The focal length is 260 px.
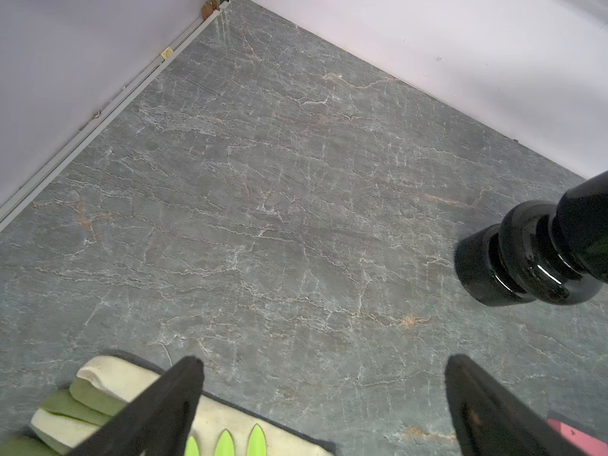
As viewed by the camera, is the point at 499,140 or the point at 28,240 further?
the point at 499,140

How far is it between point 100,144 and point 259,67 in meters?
0.229

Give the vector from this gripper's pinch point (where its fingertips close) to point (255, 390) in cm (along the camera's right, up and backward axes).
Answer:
(-5.1, -9.4, -15.0)

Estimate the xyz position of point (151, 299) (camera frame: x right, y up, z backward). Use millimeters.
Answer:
(-147, -65, -260)

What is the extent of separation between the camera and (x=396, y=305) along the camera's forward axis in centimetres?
29.4

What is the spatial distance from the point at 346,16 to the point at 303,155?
255 millimetres

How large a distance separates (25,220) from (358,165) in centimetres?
36.6

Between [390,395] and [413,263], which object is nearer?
[390,395]

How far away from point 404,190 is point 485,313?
0.580 ft

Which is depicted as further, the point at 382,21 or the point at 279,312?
the point at 382,21

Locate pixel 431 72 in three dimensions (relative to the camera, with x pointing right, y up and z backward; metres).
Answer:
(0.220, 0.251, -0.426)

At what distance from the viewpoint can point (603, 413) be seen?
0.286 m

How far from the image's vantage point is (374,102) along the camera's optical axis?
15.82 inches

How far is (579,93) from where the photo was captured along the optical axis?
0.363 meters

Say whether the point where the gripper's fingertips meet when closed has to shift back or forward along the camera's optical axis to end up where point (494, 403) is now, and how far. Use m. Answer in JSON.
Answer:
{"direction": "back", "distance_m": 0.029}

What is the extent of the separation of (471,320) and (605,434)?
0.191 metres

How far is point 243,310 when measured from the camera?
0.879 feet

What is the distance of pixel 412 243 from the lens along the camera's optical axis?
12.81 inches

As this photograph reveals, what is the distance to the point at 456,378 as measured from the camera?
85mm

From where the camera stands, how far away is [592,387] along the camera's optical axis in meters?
0.296

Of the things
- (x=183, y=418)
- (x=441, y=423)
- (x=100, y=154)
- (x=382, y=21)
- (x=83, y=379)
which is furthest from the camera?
(x=382, y=21)

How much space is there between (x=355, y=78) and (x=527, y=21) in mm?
240

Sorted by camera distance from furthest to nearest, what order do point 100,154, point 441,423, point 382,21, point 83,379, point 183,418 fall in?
point 382,21, point 100,154, point 441,423, point 83,379, point 183,418

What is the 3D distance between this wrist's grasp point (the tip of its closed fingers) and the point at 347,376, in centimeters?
19.3

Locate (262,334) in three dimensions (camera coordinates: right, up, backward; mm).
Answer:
(-41, -100, -263)

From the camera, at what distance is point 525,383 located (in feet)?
0.934

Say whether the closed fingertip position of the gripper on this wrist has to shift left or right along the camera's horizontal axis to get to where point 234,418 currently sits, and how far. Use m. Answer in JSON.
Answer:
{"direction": "left", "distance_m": 0.066}
